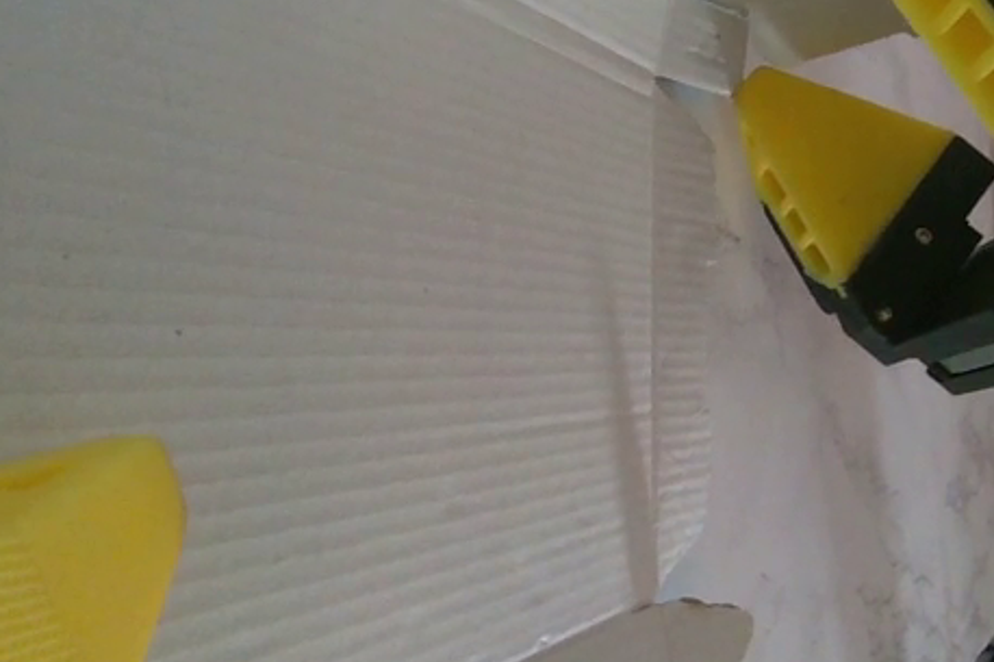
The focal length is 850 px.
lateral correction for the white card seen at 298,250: left
